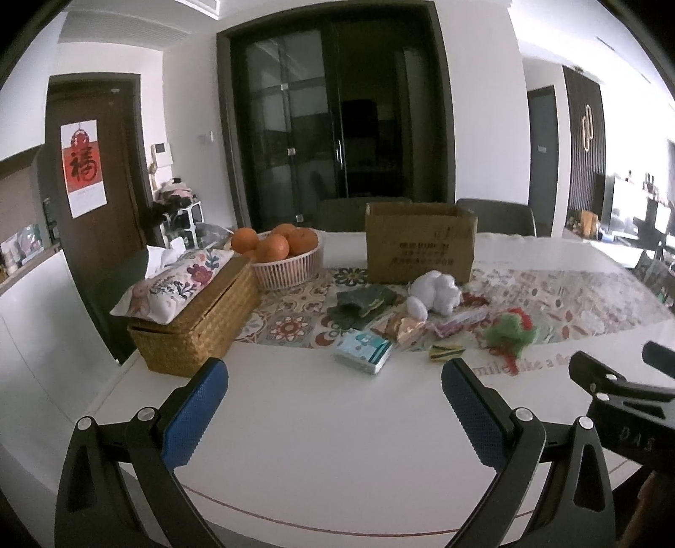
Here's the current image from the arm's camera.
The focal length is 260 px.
Q: What is the depth value of the spot at pixel 233,209? Round it. Say it as you would aloud.
A: One hundred seventy-nine centimetres.
Q: What is the depth value of the spot at pixel 356,138? Round it. Say it as you would aloud.
A: One hundred fifty-seven centimetres.
Q: What is the depth value of the spot at pixel 203,154? Round it. Say it as you would aloud.
A: One hundred sixty centimetres.
